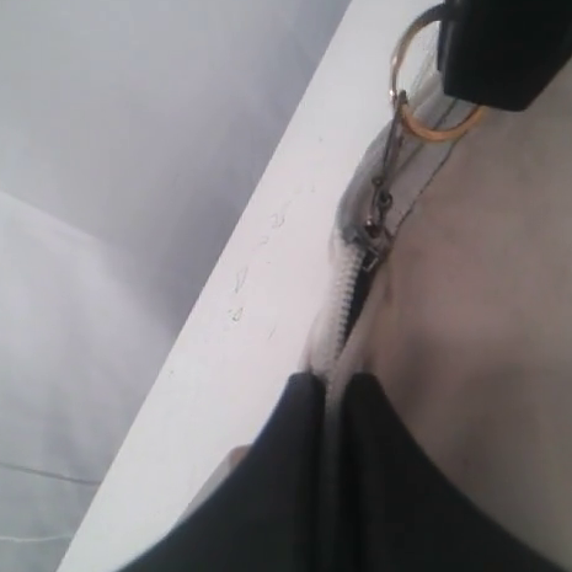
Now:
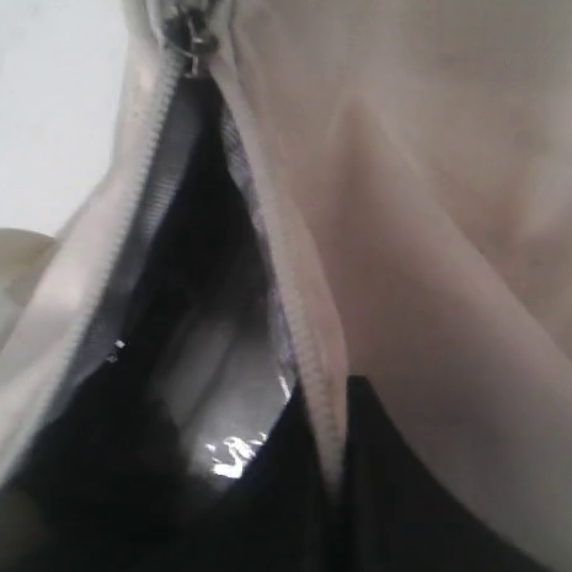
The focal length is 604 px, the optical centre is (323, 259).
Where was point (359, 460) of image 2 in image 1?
on the gripper
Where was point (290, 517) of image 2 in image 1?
on the gripper
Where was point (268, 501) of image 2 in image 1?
on the gripper
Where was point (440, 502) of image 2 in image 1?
on the gripper
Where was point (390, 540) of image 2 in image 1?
on the gripper
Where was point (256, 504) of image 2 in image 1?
on the gripper
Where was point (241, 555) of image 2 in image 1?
on the gripper
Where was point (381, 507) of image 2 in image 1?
on the gripper
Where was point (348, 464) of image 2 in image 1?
on the gripper
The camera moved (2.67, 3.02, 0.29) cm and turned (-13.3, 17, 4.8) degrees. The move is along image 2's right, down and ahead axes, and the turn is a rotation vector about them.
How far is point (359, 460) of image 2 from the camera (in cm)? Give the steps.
In image 1: it moves with the camera, so can't triangulate
Estimated depth ≈ 8.5 cm
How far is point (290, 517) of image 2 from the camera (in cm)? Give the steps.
In image 1: it moves with the camera, so can't triangulate
Estimated depth ≈ 7.1 cm
